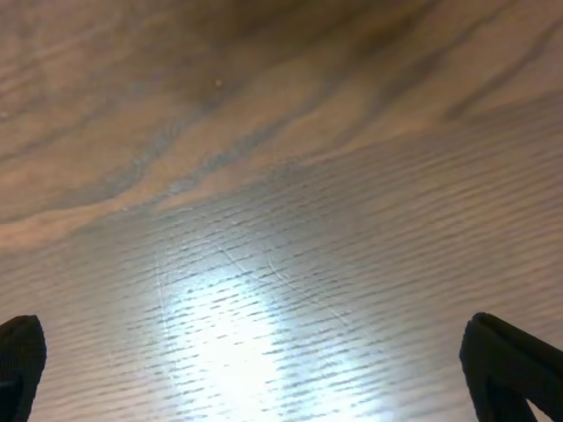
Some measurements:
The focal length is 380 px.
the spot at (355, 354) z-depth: 20.0 cm.
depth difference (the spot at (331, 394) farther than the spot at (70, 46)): 3.5 cm.
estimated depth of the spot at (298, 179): 18.1 cm.
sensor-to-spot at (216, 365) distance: 20.5 cm.
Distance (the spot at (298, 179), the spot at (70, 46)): 12.4 cm.
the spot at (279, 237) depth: 18.7 cm.
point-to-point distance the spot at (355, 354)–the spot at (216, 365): 7.5 cm.
